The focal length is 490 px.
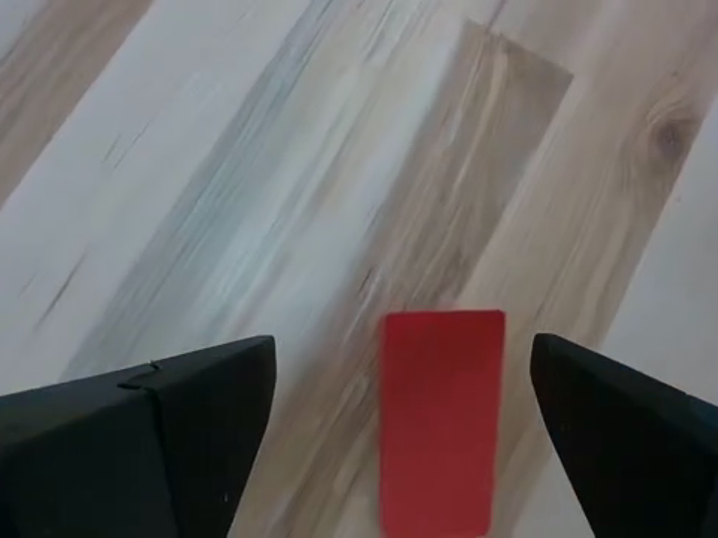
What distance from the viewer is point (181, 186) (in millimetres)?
151

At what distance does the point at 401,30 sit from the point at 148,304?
0.12m

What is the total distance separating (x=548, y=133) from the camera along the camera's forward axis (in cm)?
16.0

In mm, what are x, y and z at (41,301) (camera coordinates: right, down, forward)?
(-94, 10, 143)

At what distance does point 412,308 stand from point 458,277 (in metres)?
0.02

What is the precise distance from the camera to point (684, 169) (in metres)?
0.16

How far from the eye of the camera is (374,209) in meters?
0.15

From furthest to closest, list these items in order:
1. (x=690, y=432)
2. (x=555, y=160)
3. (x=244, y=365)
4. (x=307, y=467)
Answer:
1. (x=555, y=160)
2. (x=307, y=467)
3. (x=244, y=365)
4. (x=690, y=432)

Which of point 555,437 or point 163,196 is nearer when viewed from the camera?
point 555,437

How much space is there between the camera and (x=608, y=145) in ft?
0.53

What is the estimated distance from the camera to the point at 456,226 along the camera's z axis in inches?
6.00

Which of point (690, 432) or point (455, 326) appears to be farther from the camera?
point (455, 326)

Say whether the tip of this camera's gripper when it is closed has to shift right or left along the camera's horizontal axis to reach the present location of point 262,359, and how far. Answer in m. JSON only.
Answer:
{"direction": "left", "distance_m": 0.030}

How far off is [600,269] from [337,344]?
3.38 inches

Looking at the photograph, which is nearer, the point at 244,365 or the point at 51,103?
the point at 244,365

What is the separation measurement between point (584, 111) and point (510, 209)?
0.146 feet

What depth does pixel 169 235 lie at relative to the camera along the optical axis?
0.485 feet

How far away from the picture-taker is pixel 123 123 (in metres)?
0.15

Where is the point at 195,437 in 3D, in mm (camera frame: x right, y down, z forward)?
(-23, 24, 69)

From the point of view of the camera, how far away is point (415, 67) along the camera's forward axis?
0.16 m

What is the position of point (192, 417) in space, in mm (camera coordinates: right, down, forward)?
(-24, 22, 71)

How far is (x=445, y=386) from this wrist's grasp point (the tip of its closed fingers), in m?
0.04

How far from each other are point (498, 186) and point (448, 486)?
0.09 m

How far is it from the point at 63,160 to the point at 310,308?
0.297 feet

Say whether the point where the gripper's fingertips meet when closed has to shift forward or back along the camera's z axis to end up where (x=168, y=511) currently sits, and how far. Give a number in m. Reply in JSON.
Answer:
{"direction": "back", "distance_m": 0.049}

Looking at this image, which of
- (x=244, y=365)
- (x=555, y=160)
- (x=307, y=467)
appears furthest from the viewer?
(x=555, y=160)

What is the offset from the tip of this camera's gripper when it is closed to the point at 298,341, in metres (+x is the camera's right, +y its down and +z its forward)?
(-0.029, 0.001, 0.034)
